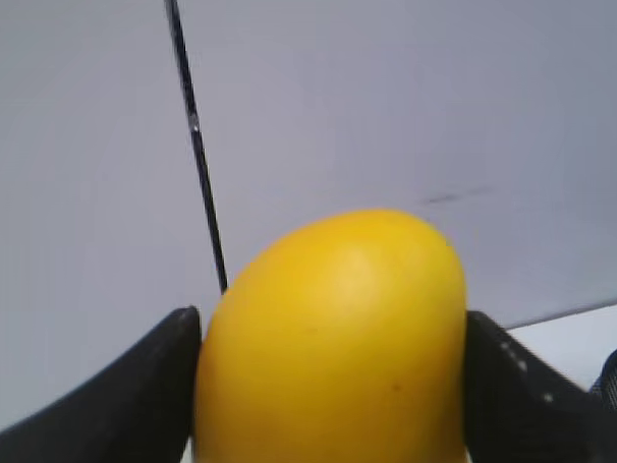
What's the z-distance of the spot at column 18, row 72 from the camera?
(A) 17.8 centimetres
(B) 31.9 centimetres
B
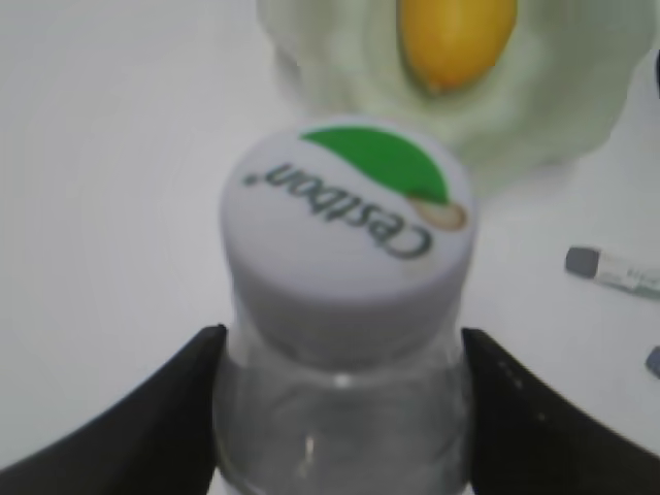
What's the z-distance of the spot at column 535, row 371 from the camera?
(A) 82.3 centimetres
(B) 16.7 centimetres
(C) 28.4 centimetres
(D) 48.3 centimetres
C
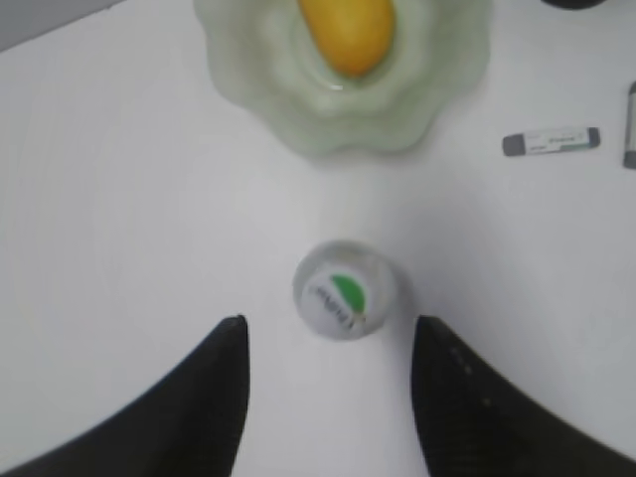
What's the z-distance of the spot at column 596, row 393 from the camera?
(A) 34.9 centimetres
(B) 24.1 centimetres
A
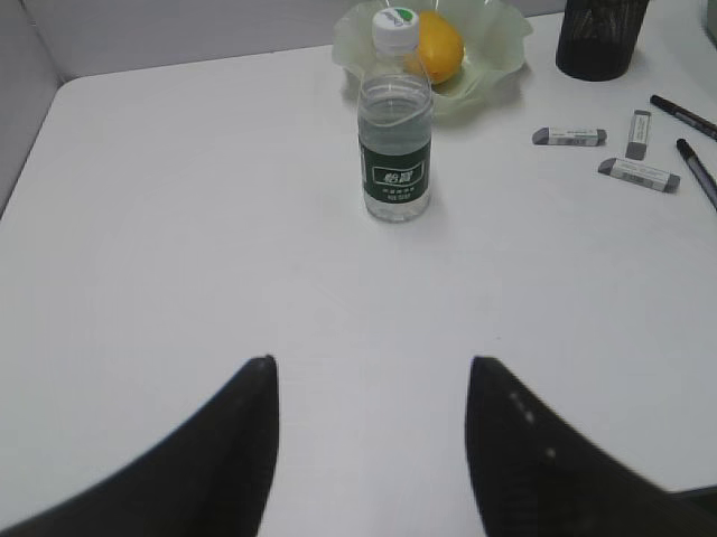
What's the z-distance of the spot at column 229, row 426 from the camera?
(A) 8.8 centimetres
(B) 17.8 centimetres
A
